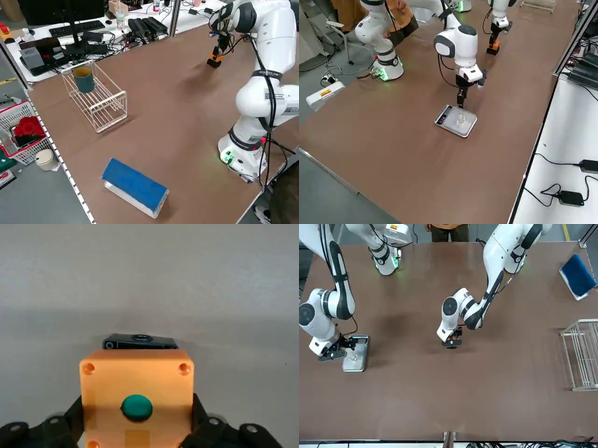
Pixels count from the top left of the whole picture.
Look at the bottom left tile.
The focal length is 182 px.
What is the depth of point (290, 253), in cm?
17.7
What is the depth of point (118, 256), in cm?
18.1
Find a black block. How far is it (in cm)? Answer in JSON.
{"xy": [140, 342], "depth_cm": 17.0}
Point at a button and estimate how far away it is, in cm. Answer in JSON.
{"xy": [136, 407], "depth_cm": 12.6}
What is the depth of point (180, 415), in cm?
12.6
